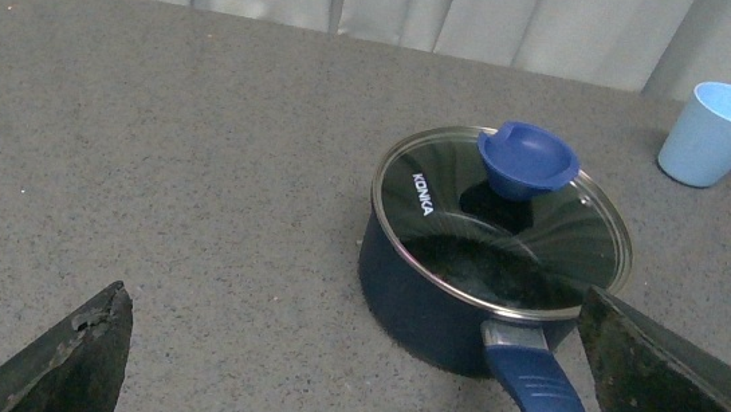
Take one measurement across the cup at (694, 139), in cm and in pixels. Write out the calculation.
Physical span ≈ 9.4 cm
Edges: (694, 90), (694, 185)
Apparent span = 185 − 90 = 95 px
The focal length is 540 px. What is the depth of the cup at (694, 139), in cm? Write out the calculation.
Distance = focal length × physical span ÷ apparent span = 540 × 9.4 ÷ 95 = 53.4 cm
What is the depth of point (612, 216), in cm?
35.0
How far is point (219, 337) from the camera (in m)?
0.35
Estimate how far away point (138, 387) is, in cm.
32.5
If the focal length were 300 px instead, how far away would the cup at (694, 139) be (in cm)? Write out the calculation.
Distance = focal length × physical span ÷ apparent span = 300 × 9.4 ÷ 95 = 29.7 cm
